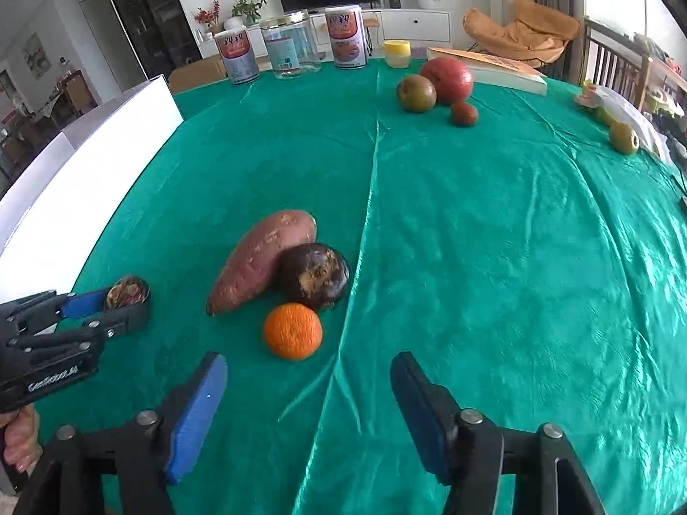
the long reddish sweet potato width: 30 mm.
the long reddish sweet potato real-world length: 89 mm.
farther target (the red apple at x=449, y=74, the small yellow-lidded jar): The small yellow-lidded jar.
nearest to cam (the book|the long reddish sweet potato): The long reddish sweet potato.
